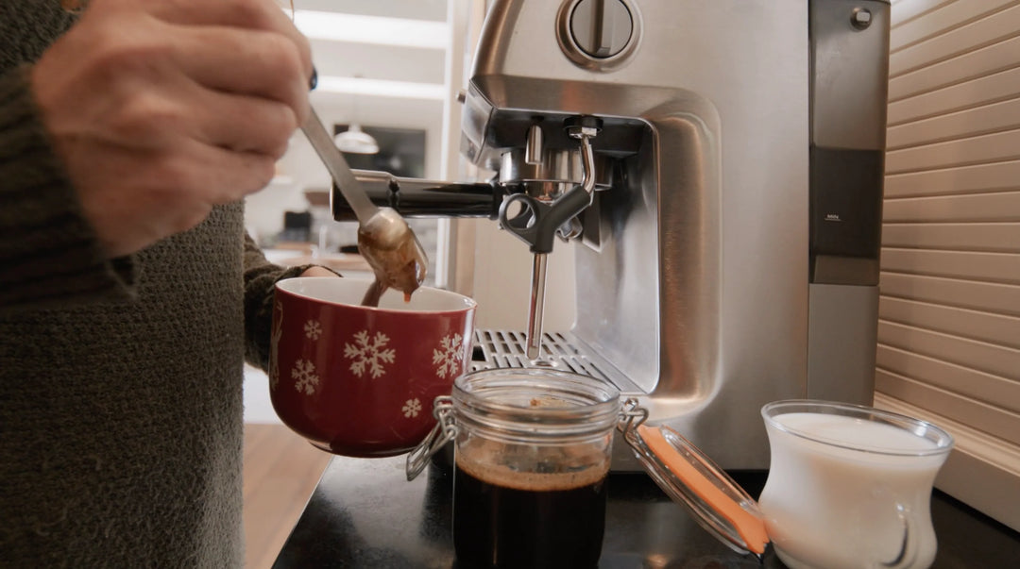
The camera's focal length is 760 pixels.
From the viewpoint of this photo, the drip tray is 591 millimetres away.
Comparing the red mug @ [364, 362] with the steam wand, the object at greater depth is the steam wand.
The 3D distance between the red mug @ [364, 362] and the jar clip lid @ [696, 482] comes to 168 millimetres.
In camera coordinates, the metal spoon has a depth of 378 millimetres.
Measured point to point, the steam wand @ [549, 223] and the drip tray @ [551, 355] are 164 millimetres apart.
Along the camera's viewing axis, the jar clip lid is 360 millimetres out.
